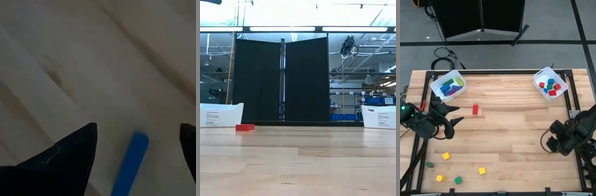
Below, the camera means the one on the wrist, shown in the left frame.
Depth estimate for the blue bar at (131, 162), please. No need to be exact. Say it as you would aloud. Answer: Seventeen centimetres.
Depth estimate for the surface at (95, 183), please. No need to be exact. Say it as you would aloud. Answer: Nineteen centimetres.
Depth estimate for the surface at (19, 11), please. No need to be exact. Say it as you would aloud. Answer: Twenty-two centimetres.
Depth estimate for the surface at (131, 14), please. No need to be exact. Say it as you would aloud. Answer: Eighteen centimetres.
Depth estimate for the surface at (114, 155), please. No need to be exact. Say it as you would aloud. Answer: Eighteen centimetres.
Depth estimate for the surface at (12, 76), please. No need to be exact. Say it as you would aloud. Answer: Twenty-two centimetres.
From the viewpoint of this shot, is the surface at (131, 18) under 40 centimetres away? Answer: Yes.
